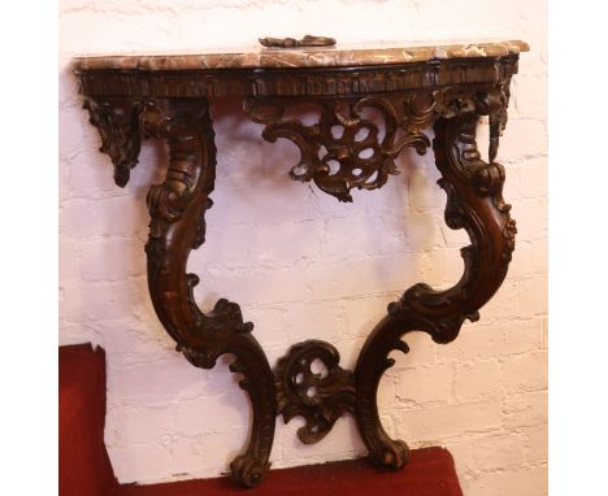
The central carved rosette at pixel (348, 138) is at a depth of 231cm.
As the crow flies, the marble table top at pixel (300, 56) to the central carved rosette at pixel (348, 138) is 20cm.
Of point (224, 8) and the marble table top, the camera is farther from point (224, 8).
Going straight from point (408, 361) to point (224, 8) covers 99cm.
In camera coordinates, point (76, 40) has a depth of 264cm.
